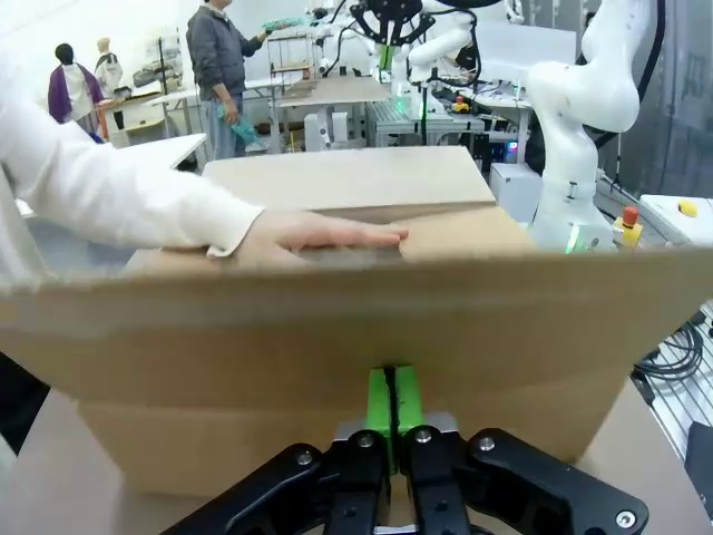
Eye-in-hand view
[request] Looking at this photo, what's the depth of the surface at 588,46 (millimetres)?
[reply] approximately 562 millimetres
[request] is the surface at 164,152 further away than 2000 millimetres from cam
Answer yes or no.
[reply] no
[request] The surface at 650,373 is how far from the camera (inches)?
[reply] approximately 18.4 inches
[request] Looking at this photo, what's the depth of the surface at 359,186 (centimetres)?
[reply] approximately 42.5 centimetres
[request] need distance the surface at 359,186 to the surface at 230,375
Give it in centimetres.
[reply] approximately 30.5 centimetres
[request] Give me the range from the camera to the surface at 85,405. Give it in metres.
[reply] approximately 0.186 metres
